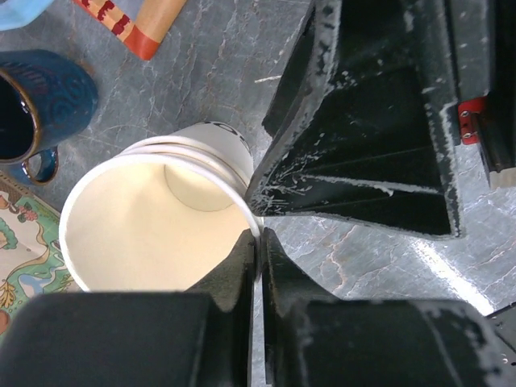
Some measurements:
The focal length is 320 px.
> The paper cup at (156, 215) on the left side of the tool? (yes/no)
yes
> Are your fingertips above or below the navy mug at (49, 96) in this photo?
below
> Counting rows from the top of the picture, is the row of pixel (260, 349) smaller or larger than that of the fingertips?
larger
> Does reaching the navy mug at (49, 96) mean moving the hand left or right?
left
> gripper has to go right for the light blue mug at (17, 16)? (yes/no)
no
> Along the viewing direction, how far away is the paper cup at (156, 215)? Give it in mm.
about 185 mm
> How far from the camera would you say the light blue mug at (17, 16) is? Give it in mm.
about 171 mm
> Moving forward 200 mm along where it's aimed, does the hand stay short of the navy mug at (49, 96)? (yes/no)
no
